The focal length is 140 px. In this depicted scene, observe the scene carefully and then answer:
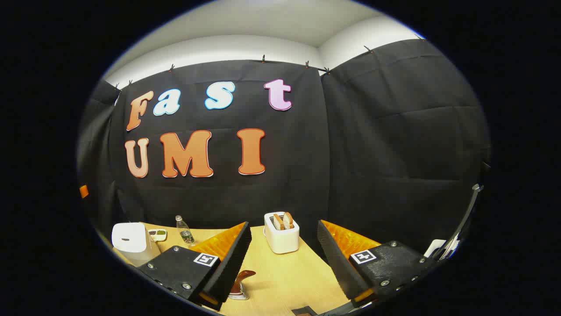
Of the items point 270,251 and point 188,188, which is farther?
point 188,188

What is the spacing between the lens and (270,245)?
52.8 centimetres

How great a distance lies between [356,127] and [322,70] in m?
0.661

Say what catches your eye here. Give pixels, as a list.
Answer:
- rice cooker (129, 238)
- brown wooden handle (246, 273)
- wooden table (285, 276)

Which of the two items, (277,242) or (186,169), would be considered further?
(186,169)

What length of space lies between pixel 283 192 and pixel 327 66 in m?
1.413

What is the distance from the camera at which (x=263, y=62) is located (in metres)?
0.799

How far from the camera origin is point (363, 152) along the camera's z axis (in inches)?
27.38

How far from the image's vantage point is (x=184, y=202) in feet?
2.291

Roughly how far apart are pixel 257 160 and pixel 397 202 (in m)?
0.819

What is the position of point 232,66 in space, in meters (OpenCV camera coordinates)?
(-0.347, -0.752, 0.737)

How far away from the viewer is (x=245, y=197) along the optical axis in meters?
0.824

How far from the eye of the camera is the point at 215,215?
0.767 metres

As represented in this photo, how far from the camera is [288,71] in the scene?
858 millimetres

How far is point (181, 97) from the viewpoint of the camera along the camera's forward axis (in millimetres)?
650

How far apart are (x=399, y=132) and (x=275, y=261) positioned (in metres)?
0.862

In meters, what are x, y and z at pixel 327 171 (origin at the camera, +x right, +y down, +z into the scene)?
(0.317, 0.085, 0.955)
